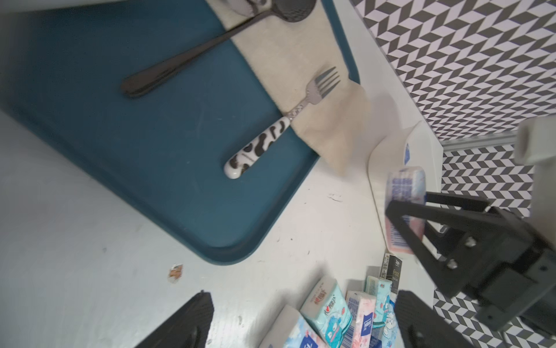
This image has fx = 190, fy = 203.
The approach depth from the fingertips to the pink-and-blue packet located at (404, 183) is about 110 mm.
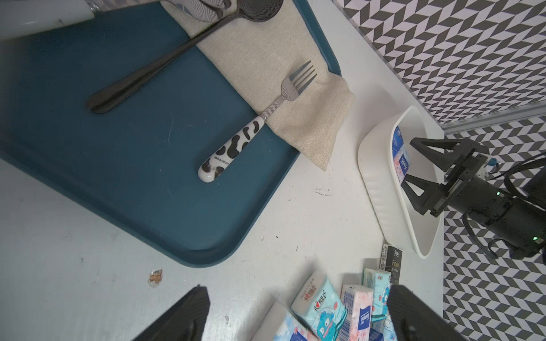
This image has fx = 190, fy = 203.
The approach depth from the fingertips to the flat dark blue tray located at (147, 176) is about 74 mm.
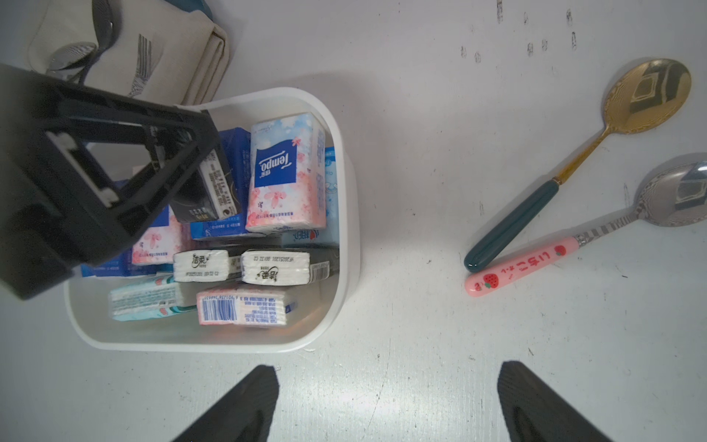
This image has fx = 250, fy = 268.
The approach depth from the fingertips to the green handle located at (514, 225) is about 107 mm.
